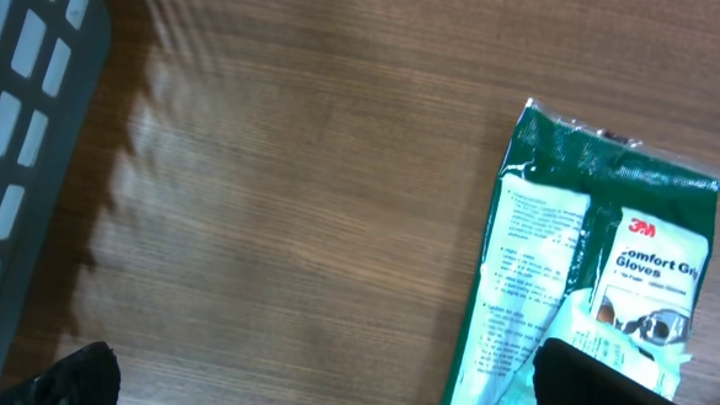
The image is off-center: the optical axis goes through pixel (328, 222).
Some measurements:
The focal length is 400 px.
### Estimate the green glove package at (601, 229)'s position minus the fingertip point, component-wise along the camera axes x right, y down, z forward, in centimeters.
(16.2, -2.9, 13.8)

